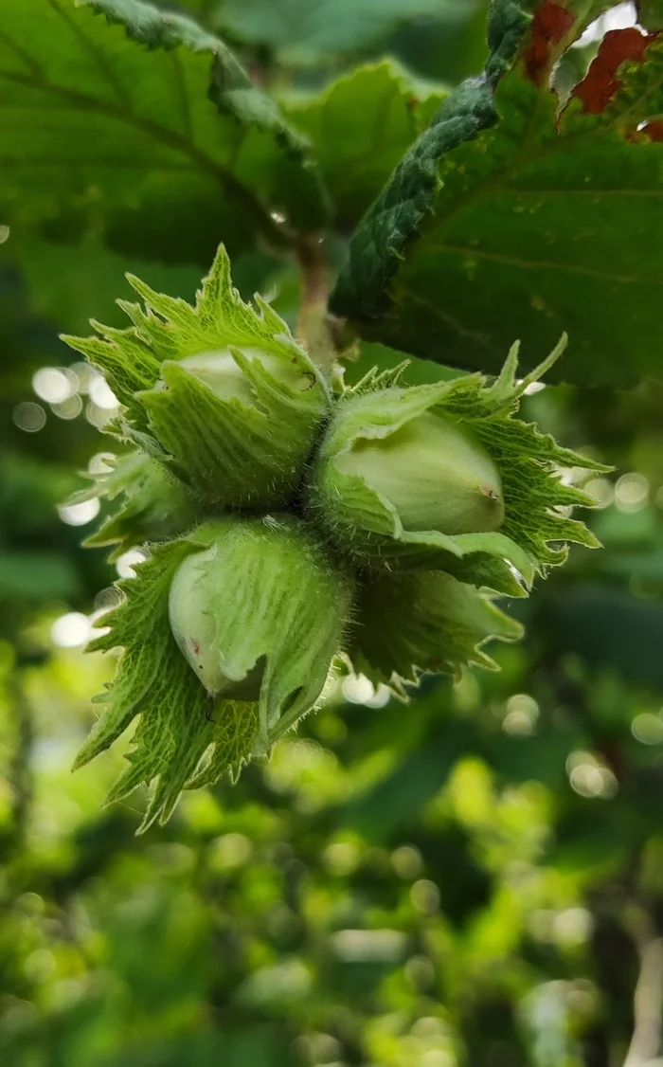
> Edge to edge, how wide is the pale green nut shell near (x=260, y=614) (millimeters)? A rough figure will do. Format: JSON
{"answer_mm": 18}
> What's the depth of the pale green nut shell near (x=260, y=614) in this frame (millimeters)? A rough figure will do. Format: JSON
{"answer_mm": 147}
